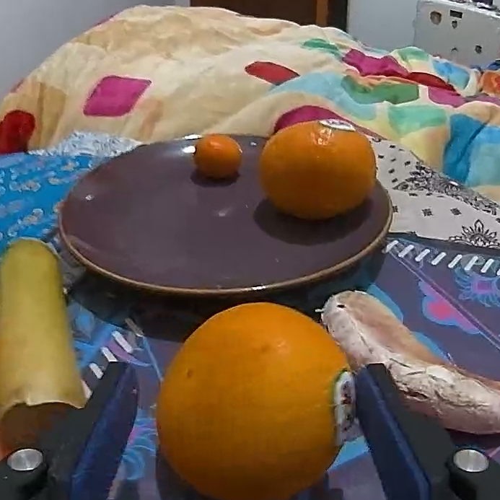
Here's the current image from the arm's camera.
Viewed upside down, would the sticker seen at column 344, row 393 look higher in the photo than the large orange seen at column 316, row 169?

yes

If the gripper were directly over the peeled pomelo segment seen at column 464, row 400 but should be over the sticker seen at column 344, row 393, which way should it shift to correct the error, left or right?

left

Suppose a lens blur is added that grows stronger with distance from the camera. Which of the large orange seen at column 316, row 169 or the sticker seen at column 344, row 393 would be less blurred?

the sticker

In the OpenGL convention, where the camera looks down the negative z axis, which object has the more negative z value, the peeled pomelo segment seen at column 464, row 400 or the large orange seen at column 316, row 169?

the large orange

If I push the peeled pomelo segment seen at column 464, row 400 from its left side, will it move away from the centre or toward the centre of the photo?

away from the centre

